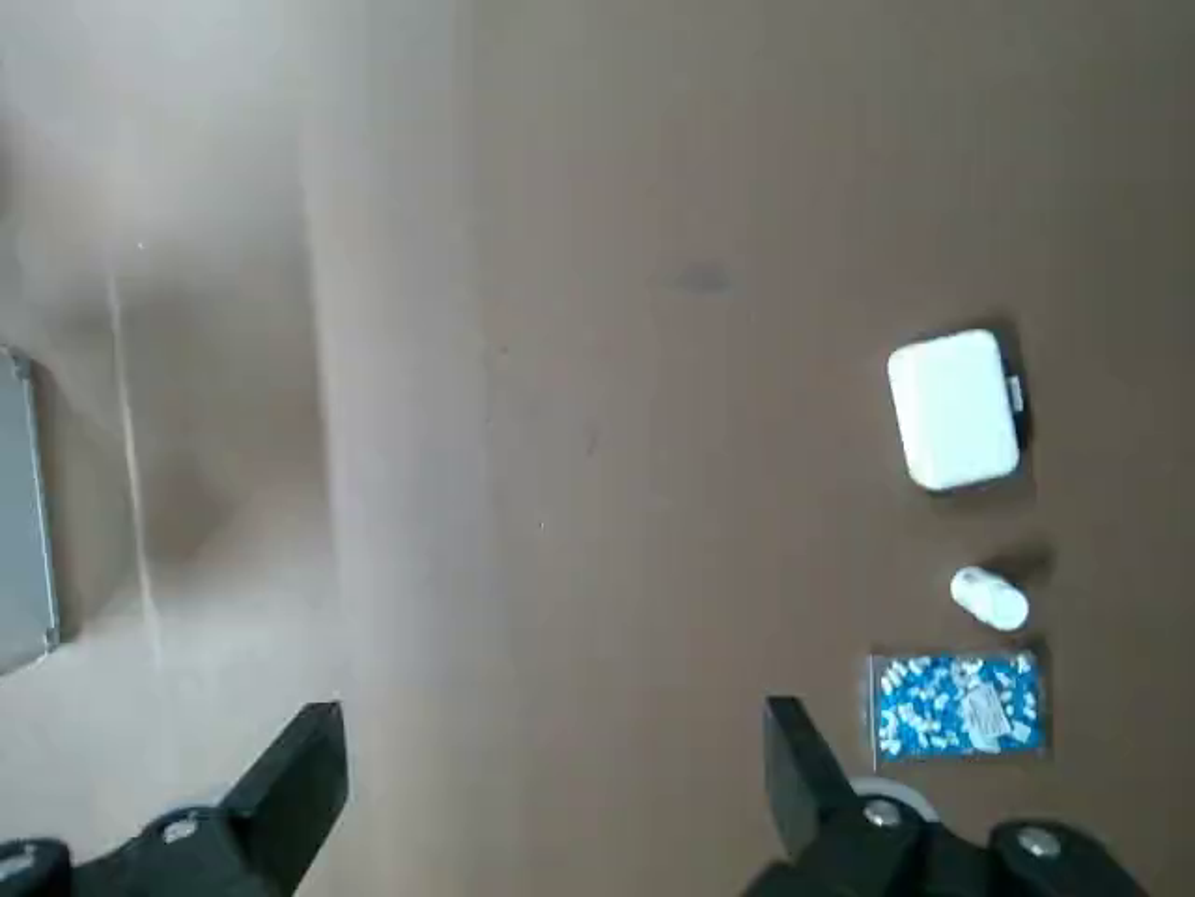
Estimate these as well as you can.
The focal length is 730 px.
- How wide should I open the fingers to get around the white box near 956,410?
- Approximately 10.7 cm.
- In this image, is the blue-and-white packet near 953,707 narrower than 12 cm? Reply YES or NO.
- YES.
- Camera-to-small white bottle near 988,597 range?
- Approximately 52.1 cm.
- Now find how far the blue-and-white packet near 953,707 is from the small white bottle near 988,597.
- Approximately 10.5 cm.
- Give me a length estimate for the blue-and-white packet near 953,707.
- Approximately 14.0 cm.
